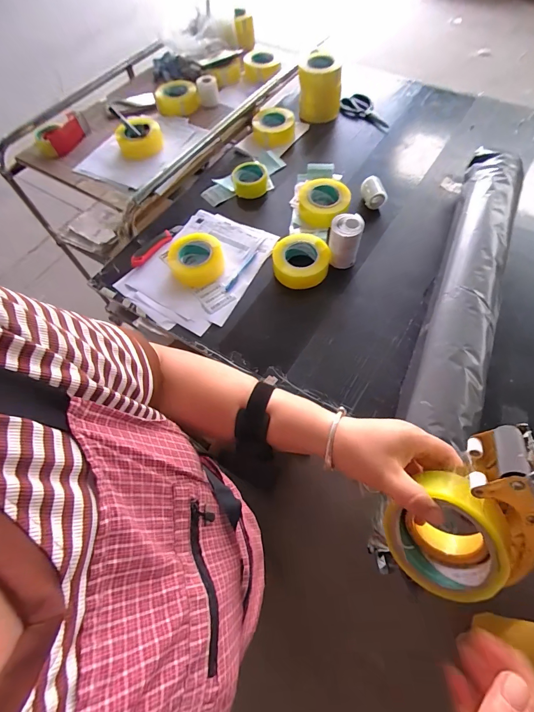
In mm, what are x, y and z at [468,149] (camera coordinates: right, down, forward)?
(595, -610, 974)

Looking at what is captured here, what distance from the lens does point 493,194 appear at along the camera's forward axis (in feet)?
2.373

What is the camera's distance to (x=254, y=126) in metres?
1.054

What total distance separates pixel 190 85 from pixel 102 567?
1.412 m

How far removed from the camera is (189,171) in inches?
39.35

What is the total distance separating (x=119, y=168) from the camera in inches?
39.56

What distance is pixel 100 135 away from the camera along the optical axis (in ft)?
3.668

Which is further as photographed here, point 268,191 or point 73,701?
point 268,191

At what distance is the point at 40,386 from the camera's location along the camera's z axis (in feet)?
0.716

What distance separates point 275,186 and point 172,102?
50.2cm

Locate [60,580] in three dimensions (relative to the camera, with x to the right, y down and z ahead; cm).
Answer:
(-11.5, 12.5, 18.3)

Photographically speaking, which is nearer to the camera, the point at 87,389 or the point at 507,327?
the point at 87,389

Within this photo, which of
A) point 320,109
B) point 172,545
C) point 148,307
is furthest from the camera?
point 320,109

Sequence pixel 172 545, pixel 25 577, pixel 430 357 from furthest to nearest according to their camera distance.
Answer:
pixel 430 357, pixel 172 545, pixel 25 577

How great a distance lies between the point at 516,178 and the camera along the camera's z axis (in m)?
0.747

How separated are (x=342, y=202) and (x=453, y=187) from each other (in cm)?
32.2

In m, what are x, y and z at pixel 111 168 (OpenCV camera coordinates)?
(-0.466, -0.561, 0.986)

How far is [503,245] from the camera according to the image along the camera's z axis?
0.679 metres

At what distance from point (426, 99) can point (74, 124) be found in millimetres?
1156

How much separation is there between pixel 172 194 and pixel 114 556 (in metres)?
1.000

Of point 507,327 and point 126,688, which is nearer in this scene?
point 126,688

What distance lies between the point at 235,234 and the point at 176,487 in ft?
2.423

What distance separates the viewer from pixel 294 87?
1.144 metres
